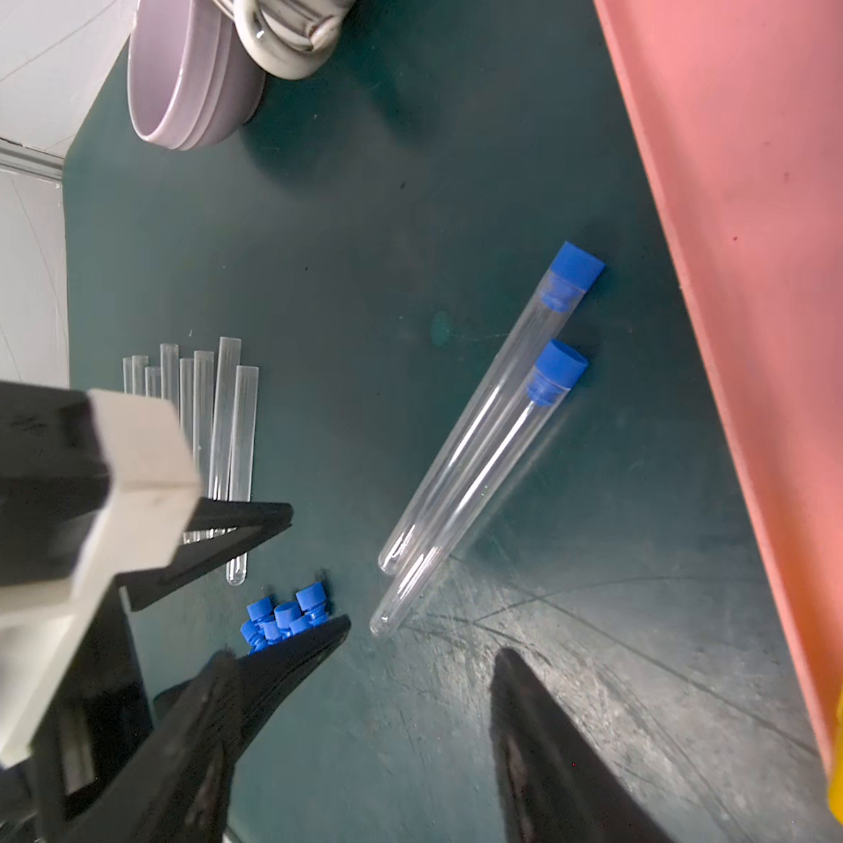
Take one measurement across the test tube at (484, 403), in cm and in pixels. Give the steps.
True span ≈ 16.6 cm
Endpoints: (378, 563), (586, 252)
Span in the image = √((586 - 378)² + (563 - 252)²) = 374 px
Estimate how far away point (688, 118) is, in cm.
14.7
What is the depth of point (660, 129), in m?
0.148
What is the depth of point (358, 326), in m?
0.267
